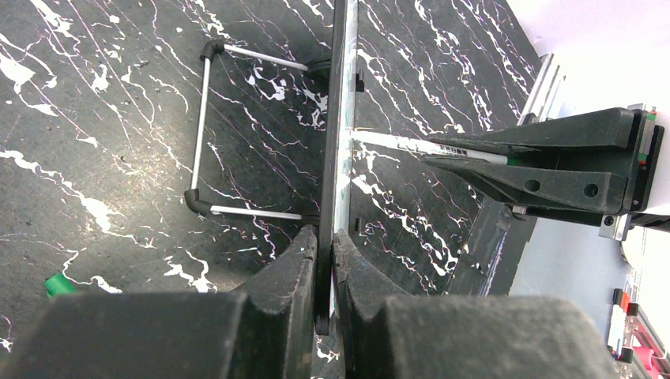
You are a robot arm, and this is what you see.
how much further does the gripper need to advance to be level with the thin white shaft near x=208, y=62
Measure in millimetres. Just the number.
204
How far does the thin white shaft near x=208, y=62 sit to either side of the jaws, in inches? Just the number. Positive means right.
-4.2
